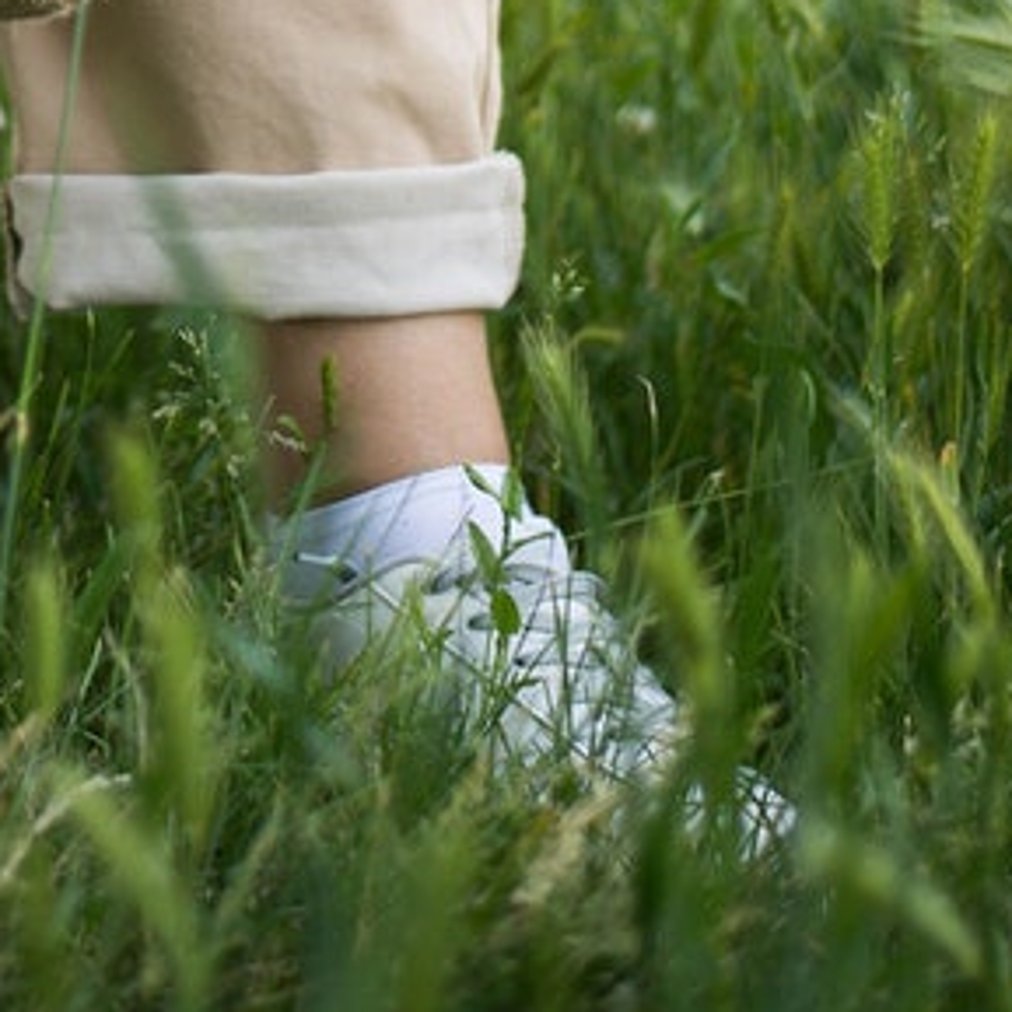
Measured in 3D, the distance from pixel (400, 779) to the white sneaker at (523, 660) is 0.09 metres.
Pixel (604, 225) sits 2.04 metres from the camera.
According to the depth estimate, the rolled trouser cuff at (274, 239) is 1.79 metres from the camera.
